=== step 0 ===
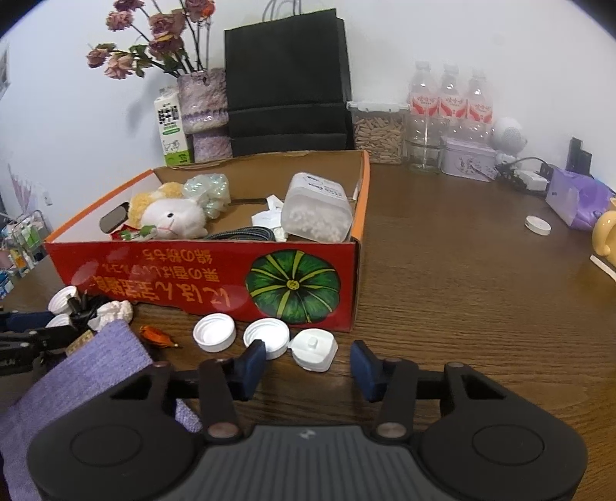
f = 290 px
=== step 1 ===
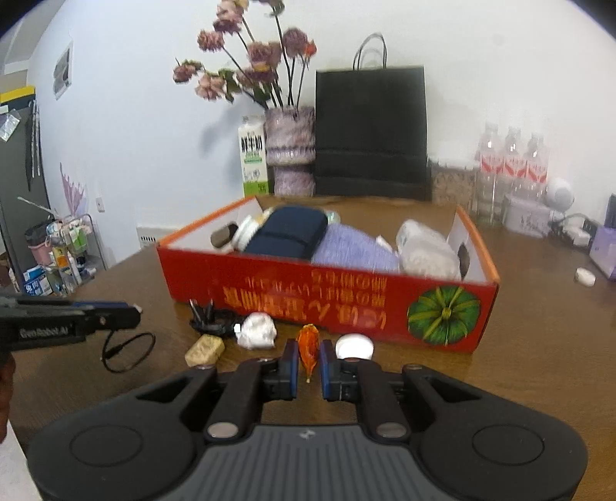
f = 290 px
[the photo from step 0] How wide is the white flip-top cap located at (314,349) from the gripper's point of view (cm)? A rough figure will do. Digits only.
3
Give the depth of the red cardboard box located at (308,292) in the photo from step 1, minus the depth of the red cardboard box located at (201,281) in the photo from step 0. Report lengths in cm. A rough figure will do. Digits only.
5
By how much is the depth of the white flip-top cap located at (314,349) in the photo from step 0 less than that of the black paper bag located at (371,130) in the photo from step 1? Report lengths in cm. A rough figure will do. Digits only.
38
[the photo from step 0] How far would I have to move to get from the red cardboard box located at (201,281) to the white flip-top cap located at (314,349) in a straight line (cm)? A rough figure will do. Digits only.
9
